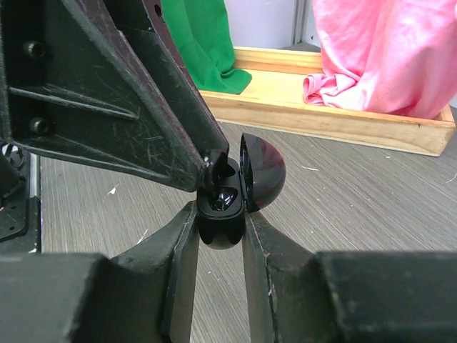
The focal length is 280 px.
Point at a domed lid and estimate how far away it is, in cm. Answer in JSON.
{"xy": [262, 173], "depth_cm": 11.2}
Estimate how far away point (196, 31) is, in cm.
57.4
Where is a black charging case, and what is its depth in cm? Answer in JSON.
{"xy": [221, 218], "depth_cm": 11.1}
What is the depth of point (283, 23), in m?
0.790
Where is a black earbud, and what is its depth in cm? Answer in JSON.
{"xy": [227, 194], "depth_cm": 12.1}
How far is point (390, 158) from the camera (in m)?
0.420
